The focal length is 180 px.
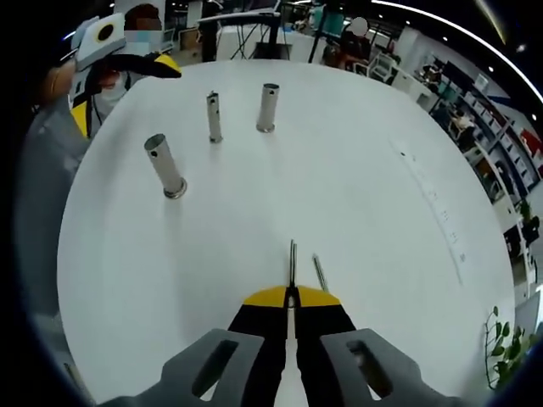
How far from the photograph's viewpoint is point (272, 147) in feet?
0.70

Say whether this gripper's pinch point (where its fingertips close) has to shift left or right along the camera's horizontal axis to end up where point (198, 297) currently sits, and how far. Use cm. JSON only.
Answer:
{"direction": "left", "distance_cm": 7.2}

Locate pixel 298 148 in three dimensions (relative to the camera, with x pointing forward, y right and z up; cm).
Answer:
(22.0, 2.0, 7.4)

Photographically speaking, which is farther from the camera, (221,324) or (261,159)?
(261,159)

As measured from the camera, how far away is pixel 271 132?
0.23 meters

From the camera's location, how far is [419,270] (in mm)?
162

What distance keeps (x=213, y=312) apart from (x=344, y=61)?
2397mm

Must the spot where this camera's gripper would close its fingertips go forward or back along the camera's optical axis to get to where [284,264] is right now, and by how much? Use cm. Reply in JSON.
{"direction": "forward", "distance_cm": 2.1}

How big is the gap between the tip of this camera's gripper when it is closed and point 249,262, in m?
0.04

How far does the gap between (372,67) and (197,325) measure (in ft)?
13.23

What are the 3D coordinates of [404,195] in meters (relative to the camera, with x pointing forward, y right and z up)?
(0.217, 0.176, 0.017)

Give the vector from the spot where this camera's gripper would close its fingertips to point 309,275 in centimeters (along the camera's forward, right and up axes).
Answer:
(2.0, 1.9, 0.3)

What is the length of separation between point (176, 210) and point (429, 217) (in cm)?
33.3

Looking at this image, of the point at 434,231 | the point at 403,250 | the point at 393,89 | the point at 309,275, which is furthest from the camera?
the point at 393,89

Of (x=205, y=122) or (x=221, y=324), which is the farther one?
(x=205, y=122)

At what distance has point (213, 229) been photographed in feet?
0.49

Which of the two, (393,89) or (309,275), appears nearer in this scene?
(309,275)

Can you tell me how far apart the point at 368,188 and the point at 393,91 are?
2.365ft

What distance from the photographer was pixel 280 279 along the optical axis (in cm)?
14.0

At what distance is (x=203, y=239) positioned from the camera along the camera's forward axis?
14.4 centimetres

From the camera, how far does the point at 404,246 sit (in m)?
0.17

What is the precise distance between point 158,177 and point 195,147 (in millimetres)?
60

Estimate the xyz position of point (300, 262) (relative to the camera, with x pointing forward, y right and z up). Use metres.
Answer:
(0.150, 0.015, -0.048)

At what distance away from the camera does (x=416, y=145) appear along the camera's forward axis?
0.32 m

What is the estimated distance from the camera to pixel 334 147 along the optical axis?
23.5 centimetres

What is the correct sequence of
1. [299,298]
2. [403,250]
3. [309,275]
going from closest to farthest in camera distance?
[299,298] → [309,275] → [403,250]

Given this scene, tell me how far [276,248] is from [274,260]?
1.2 cm
